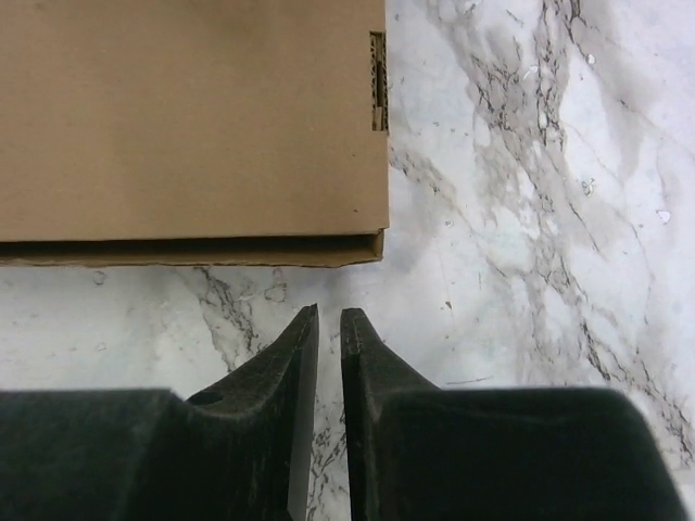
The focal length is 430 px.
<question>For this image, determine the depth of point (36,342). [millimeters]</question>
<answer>173mm.</answer>
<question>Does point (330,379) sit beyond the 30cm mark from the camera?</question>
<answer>No.</answer>
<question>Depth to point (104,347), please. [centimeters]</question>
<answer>17.6cm.</answer>
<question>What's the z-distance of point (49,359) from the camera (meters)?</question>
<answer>0.174m.</answer>
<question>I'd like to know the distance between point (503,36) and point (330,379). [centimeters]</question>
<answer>16.8cm.</answer>
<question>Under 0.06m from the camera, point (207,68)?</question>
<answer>No.</answer>
